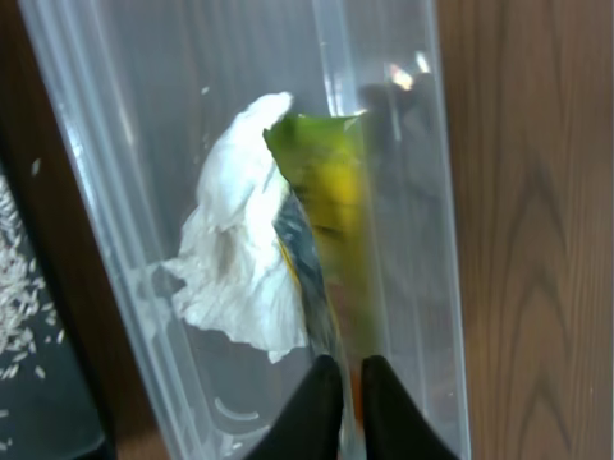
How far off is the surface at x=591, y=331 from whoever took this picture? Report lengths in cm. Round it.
It's roughly 39 cm from the lens.
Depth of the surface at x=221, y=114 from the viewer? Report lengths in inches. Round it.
About 10 in.
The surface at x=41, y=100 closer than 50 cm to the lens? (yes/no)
Yes.
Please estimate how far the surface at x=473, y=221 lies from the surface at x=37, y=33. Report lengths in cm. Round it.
About 29 cm.
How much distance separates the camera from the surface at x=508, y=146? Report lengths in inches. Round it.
The surface at x=508, y=146 sits about 12 in away.
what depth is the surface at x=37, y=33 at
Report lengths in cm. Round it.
Its depth is about 21 cm.
